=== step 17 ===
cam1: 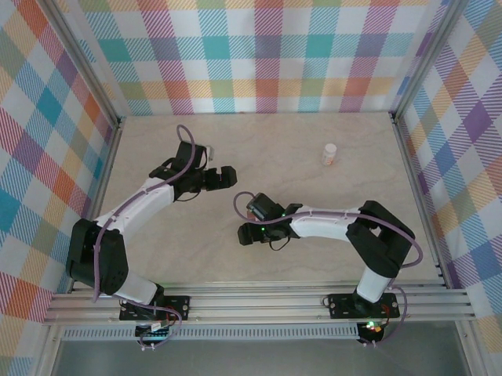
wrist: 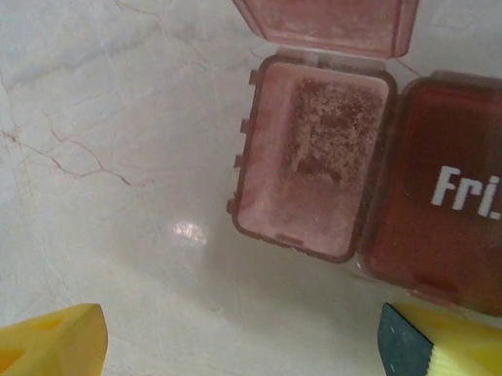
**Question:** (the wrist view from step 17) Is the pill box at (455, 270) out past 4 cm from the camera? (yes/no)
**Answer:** yes

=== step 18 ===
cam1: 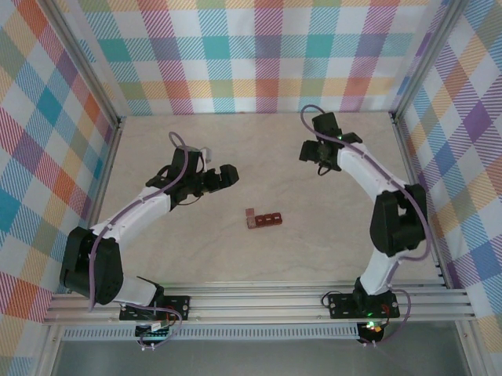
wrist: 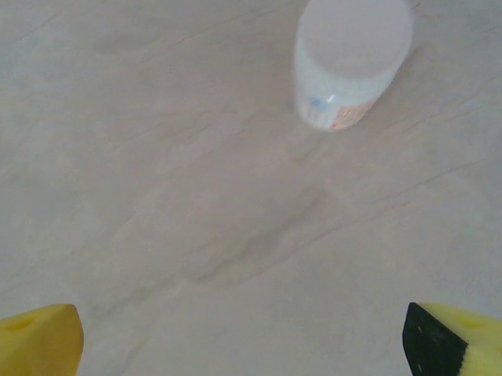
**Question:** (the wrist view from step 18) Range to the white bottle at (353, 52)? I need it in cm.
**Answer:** 13.8 cm

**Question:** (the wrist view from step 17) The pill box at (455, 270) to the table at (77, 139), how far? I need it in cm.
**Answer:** 11.4 cm

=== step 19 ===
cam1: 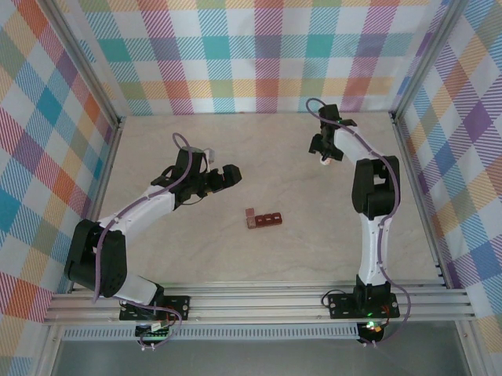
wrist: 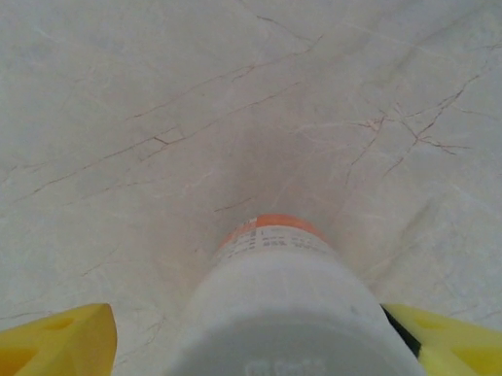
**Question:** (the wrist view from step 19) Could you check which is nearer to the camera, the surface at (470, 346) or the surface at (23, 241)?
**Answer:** the surface at (470, 346)

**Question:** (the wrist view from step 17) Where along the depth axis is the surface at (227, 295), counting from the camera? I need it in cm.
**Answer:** 11.2 cm

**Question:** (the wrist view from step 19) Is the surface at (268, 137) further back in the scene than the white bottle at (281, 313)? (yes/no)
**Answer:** yes

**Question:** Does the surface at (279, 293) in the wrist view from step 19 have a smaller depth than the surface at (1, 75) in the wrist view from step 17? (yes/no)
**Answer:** yes

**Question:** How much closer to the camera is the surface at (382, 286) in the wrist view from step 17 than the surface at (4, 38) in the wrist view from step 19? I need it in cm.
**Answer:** 3.5 cm

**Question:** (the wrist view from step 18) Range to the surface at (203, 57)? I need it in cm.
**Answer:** 22.8 cm

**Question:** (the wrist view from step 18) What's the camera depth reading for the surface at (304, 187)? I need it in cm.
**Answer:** 21.9 cm

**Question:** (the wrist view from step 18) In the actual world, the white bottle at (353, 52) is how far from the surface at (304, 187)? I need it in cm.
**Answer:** 9.4 cm

